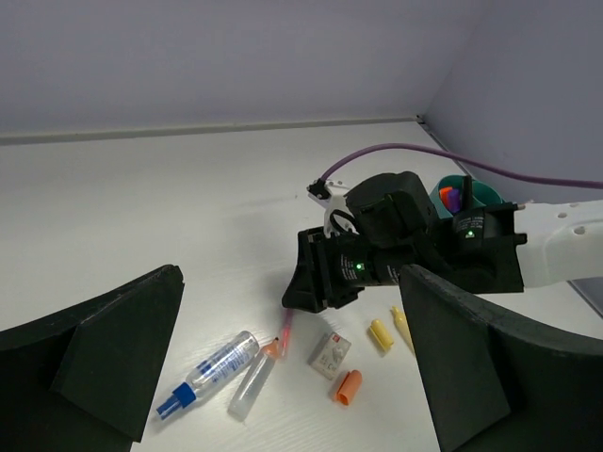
Input: How far is the orange stub from where the picture was taken? Use a full sentence.
Output: The range from the camera to the orange stub is 44.8 centimetres.
Input: Checking: how far is the blue-white pen from my camera right now? Use a full sentence.
Output: In this image, the depth of the blue-white pen is roughly 41.2 centimetres.
Input: check: width of the white eraser < 8.7 centimetres? Yes or no?
Output: yes
